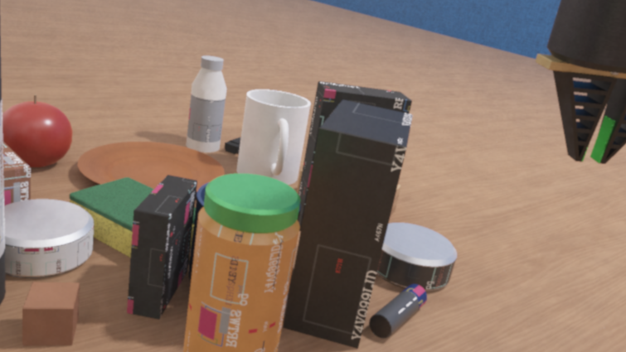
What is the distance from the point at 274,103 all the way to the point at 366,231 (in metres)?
0.393

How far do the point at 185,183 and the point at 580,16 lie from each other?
1.026 ft

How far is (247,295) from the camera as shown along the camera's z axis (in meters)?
0.331

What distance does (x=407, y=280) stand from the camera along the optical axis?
0.536 metres

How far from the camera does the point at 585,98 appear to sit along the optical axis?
1.272 ft

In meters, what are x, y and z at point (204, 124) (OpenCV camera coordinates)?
(-0.152, -0.072, 0.784)

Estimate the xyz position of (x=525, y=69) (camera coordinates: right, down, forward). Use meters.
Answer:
(0.914, -0.461, 2.424)

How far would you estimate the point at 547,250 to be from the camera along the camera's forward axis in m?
0.686

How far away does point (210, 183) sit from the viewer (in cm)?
33.9

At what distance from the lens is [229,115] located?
0.993 metres

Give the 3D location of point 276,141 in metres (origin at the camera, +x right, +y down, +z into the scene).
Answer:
(-0.046, -0.044, 0.705)

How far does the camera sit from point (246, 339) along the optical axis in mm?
343

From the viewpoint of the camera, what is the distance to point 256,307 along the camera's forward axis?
33.6 cm

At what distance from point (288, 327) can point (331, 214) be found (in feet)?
0.351

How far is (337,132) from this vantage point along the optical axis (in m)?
0.393
